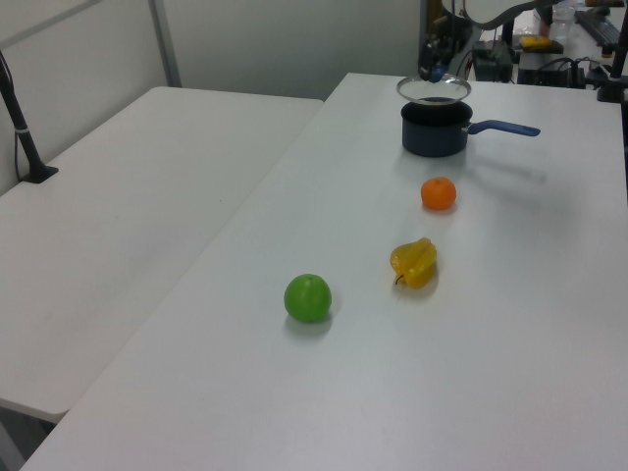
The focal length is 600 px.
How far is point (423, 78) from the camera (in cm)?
134.8
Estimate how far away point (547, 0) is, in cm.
99.2
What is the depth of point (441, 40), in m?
1.268
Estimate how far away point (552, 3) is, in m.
0.991
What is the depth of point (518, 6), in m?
1.024
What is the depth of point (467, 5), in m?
1.075
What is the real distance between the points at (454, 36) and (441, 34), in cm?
3.0
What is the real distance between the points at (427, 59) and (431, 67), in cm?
3.6
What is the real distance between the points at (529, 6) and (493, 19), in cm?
6.6
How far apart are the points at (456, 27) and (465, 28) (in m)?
0.019
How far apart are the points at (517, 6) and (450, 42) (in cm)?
27.5
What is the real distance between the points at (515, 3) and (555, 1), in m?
0.067
